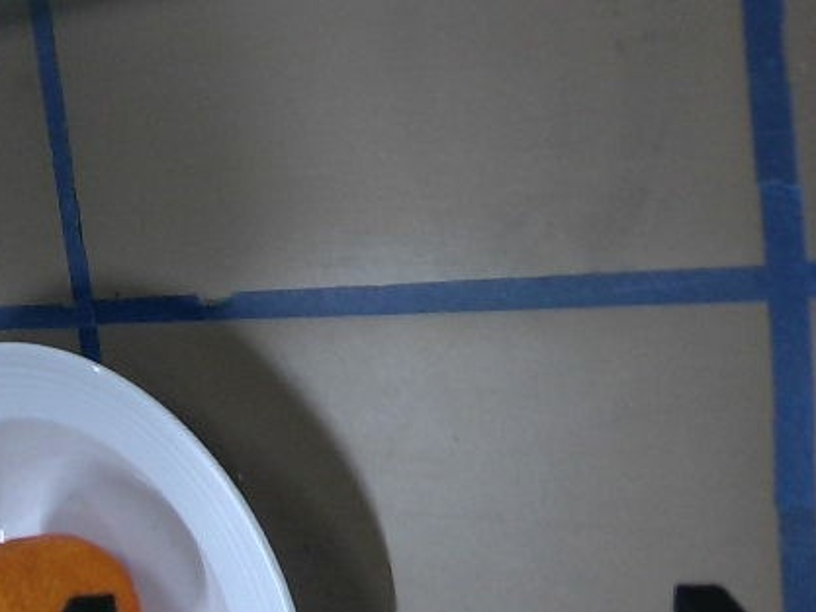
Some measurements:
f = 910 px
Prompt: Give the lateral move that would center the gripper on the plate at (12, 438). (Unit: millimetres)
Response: 133 mm to the left or so.

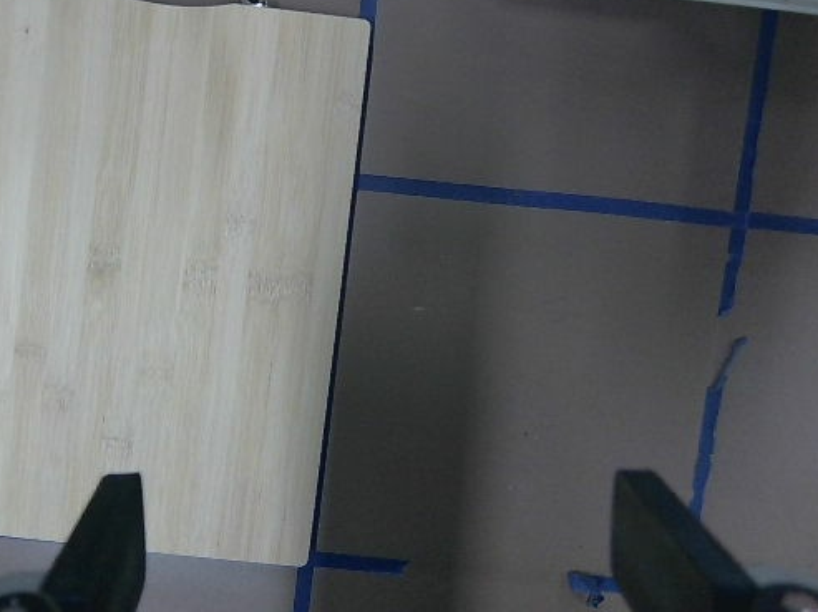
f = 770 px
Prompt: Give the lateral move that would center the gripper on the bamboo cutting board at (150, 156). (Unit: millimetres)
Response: 110 mm to the left or so.

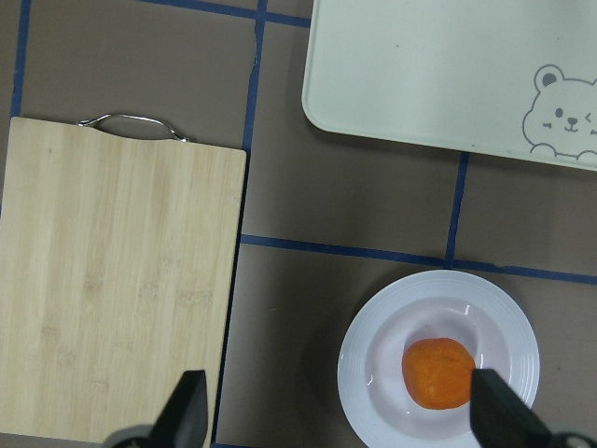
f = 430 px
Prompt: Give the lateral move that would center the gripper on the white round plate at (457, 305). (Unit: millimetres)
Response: 157 mm to the right or so.

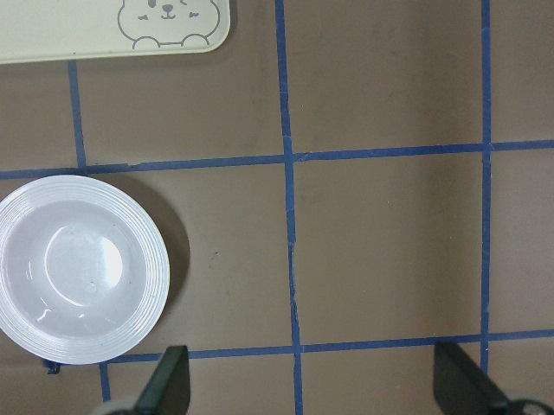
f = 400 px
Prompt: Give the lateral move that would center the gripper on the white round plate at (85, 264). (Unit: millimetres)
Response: 249 mm to the left or so.

